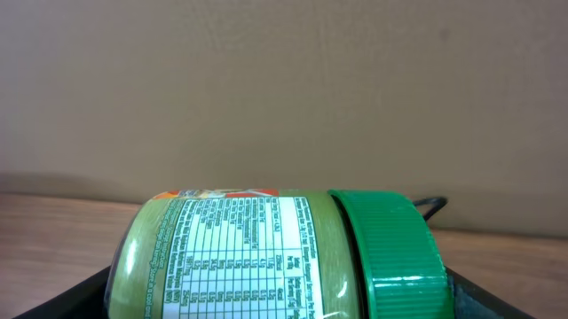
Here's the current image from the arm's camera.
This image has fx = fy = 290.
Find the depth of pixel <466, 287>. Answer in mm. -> 68
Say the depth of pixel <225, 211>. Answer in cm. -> 7.8
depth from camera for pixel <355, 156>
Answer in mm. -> 273
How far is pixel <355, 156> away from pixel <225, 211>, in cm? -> 21.3
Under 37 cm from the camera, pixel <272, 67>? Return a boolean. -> true
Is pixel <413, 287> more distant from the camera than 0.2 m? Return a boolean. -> false
